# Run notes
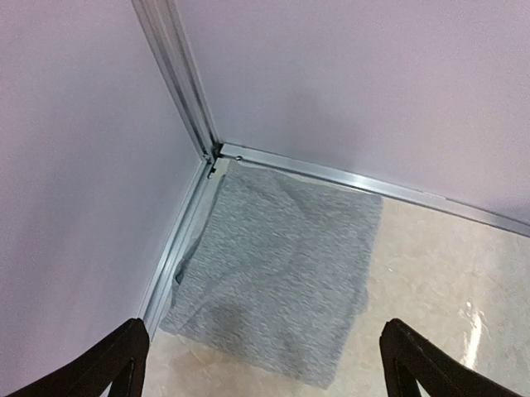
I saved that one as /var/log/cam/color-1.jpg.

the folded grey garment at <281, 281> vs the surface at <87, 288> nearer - the surface at <87, 288>
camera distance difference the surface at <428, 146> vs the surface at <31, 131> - 14.9 cm
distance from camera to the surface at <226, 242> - 35.6 cm
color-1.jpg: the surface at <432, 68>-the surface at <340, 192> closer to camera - the surface at <432, 68>
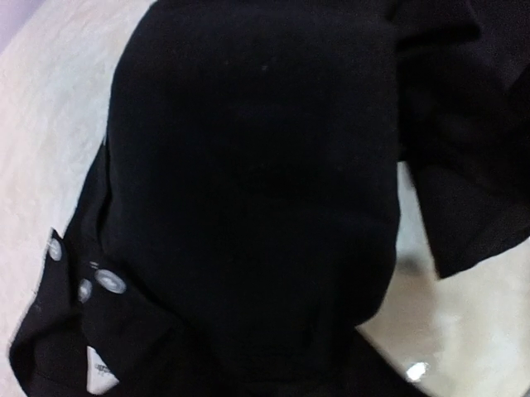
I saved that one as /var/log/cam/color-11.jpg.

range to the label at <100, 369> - 10.3 cm
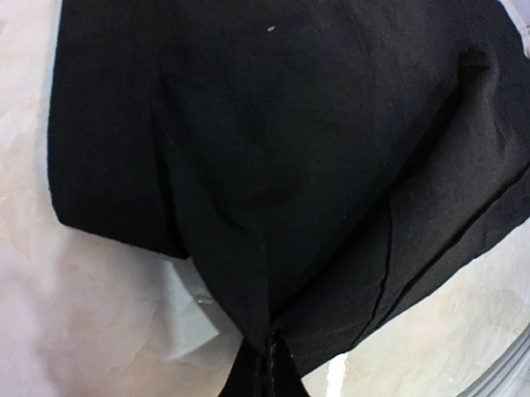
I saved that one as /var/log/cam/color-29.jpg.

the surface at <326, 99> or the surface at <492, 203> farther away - the surface at <492, 203>
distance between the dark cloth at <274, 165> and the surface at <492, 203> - 17.4 cm
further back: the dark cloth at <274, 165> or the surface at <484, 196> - the surface at <484, 196>
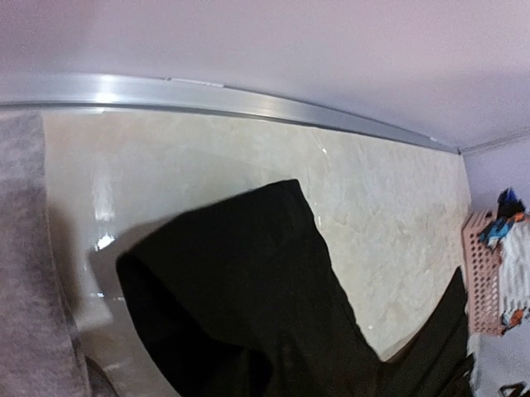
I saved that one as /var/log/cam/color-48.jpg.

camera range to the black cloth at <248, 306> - 17.0 cm
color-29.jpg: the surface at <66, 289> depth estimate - 7.6 cm
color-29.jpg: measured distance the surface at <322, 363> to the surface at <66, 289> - 11.0 cm
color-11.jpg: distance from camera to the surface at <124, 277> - 10.3 cm
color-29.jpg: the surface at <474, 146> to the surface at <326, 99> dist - 11.1 cm
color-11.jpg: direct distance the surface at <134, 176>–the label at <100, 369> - 10.0 cm
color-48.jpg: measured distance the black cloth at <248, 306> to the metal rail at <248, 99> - 14.7 cm
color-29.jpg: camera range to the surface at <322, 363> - 11.1 cm
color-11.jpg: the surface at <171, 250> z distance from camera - 9.1 cm
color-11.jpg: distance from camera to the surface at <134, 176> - 8.7 cm
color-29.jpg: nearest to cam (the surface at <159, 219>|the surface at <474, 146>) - the surface at <159, 219>
